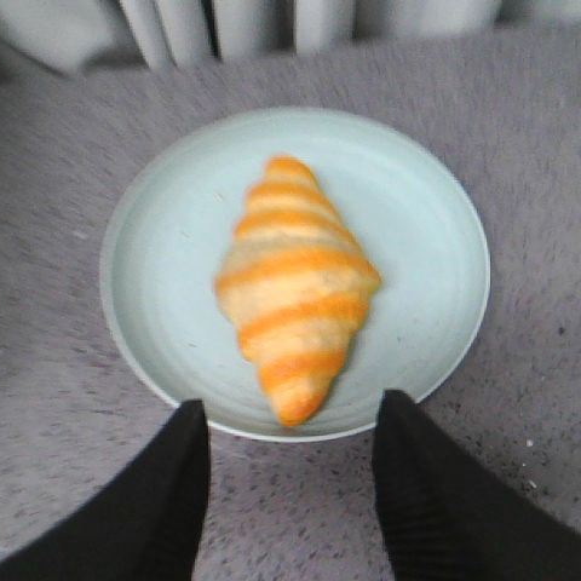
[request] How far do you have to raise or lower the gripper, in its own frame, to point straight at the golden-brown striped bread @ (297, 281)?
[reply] 3.2 centimeters down
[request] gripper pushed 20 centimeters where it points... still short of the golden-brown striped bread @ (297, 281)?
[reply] no
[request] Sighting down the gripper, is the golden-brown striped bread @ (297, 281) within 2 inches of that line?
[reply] yes
